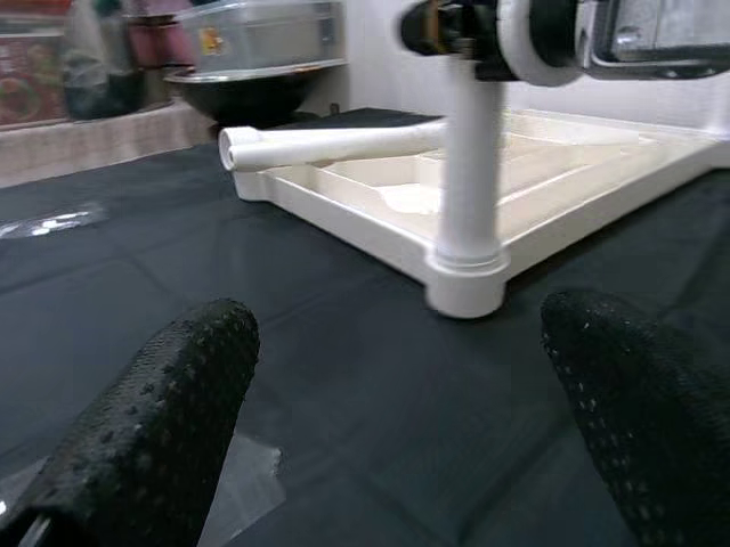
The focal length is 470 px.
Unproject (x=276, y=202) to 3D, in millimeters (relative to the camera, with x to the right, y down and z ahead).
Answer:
(-93, -72, 457)

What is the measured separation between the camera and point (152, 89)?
102.1cm

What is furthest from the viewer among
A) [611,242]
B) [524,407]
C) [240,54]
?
[240,54]

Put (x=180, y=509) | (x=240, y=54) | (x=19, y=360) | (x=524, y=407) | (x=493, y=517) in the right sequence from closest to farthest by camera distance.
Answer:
(x=180, y=509), (x=493, y=517), (x=524, y=407), (x=19, y=360), (x=240, y=54)

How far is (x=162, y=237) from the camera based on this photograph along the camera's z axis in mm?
406

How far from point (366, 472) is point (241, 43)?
0.871m

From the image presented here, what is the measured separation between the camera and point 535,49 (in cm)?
19.6

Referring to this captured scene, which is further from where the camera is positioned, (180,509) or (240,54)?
(240,54)

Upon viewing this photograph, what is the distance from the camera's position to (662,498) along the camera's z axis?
65mm

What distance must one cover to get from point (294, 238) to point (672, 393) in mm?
346

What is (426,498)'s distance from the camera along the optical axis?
0.172 m

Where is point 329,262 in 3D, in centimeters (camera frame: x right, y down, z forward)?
(-3.1, -0.9, 34.9)

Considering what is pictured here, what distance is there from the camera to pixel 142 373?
67 mm

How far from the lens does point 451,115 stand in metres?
0.242

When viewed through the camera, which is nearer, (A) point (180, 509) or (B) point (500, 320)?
(A) point (180, 509)

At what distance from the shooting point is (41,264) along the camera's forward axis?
36.8 cm

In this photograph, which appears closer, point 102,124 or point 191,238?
point 191,238

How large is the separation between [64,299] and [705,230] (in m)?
0.486

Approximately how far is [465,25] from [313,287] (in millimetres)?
184

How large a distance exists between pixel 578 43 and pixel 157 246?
1.128 ft

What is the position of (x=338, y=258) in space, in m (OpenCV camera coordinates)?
(-0.025, -0.013, 0.354)

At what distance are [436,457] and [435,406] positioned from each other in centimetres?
2.9

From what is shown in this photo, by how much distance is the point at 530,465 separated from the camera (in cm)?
18.1
